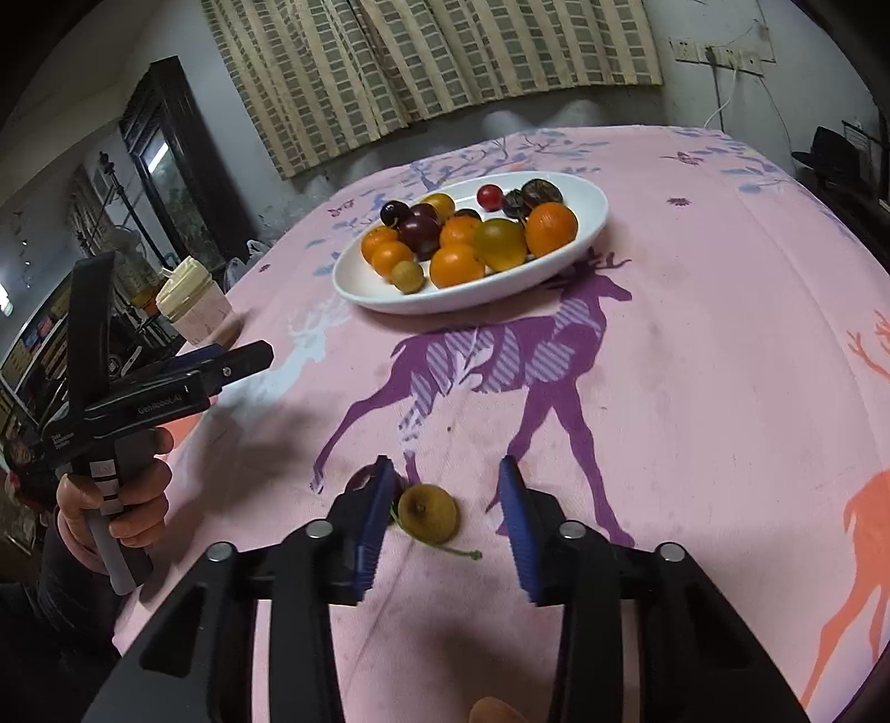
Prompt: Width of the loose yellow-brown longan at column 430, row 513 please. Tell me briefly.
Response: Maybe 2.4 cm.

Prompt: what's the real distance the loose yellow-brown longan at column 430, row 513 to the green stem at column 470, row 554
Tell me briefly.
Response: Just about 2.6 cm.

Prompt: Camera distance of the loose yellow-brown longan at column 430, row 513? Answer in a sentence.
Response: It's 12.9 cm away.

